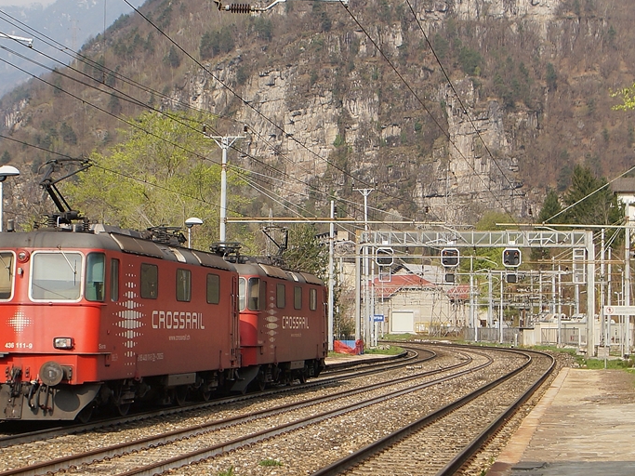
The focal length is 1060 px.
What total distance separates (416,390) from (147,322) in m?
11.2

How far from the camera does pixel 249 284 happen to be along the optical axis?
977 inches

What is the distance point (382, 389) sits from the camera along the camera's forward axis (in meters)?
28.5

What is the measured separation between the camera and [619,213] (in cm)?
7224

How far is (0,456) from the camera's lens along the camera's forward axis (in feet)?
45.2

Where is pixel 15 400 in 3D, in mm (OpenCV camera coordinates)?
(-4635, 2488, 16672)

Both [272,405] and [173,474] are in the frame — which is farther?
[272,405]

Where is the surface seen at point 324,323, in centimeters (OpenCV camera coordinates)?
(23, 257, 3220)

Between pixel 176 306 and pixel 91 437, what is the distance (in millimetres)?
4118

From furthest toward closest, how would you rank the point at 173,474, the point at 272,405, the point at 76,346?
the point at 272,405 > the point at 76,346 > the point at 173,474

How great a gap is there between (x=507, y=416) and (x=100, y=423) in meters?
7.69

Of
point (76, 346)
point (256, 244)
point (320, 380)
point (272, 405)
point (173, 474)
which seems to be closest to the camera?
point (173, 474)

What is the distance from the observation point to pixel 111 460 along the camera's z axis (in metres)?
13.5

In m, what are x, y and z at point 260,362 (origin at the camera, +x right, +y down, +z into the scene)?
(-1.33, 2.93, 25.31)

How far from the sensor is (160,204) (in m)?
49.0

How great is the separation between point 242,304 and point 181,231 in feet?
10.7

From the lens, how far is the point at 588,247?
163 ft

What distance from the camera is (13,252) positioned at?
17.1m

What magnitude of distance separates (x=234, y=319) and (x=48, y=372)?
7793mm

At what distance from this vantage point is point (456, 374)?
35.8 m

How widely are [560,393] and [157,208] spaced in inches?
1032

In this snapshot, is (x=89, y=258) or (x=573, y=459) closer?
(x=573, y=459)

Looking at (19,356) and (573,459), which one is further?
(19,356)
